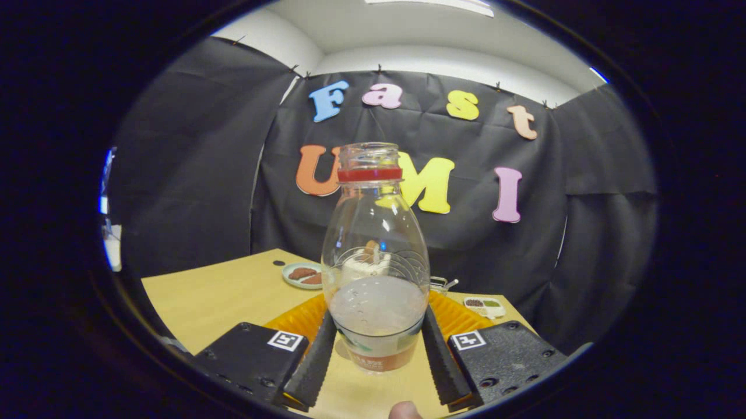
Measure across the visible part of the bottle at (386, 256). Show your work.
Physical size: about 5.7 cm
Edge pixels: (321, 260), (427, 255)
Size in pixels = sqrt((427 - 321)^2 + (260 - 255)^2) = 106 px
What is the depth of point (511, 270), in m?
0.711
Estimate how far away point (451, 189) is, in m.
0.795
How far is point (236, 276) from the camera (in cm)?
52.5
